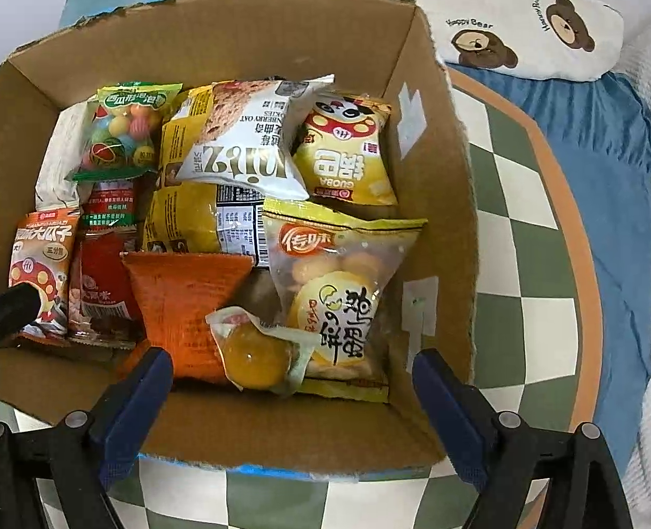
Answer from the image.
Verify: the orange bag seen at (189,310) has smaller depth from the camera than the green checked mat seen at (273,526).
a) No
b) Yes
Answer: b
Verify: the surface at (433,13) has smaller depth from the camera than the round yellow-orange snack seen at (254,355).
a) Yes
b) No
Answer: b
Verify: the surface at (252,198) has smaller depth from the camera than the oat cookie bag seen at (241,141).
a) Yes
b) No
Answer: b
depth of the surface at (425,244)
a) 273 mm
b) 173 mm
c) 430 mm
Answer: b
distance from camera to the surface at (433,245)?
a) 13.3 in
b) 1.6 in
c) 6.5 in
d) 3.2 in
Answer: c
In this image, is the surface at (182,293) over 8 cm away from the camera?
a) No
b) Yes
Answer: b
